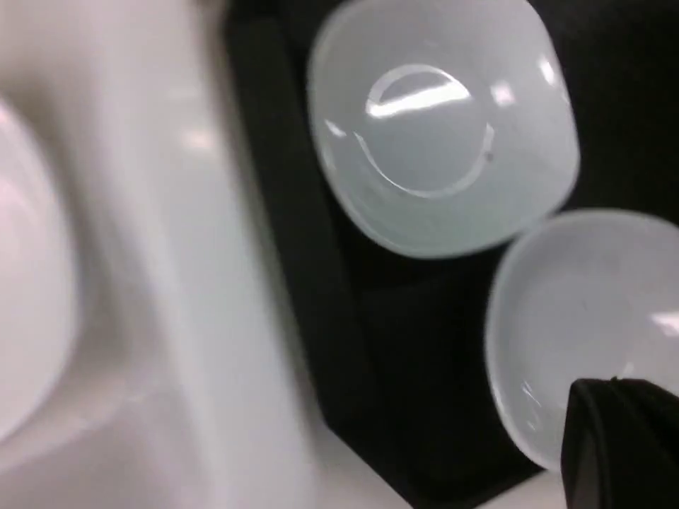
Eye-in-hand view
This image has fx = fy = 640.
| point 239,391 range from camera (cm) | 26.9 |
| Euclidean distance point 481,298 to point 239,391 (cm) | 12.1 |
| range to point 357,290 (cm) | 28.6 |
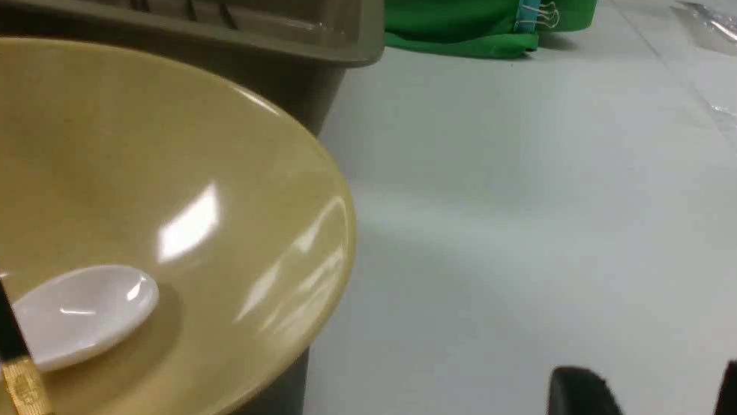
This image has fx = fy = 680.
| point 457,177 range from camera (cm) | 44.9 |
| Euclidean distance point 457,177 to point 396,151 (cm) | 4.7 |
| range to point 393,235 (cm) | 38.5 |
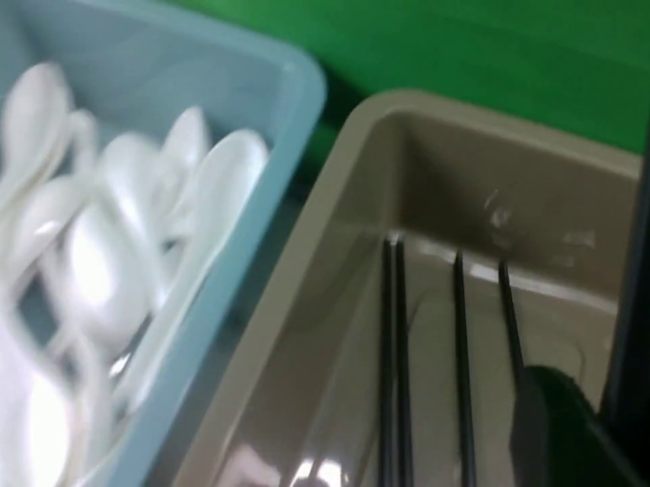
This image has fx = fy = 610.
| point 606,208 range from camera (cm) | 28.1 |
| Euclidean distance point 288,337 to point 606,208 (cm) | 15.8 |
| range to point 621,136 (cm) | 26.3 |
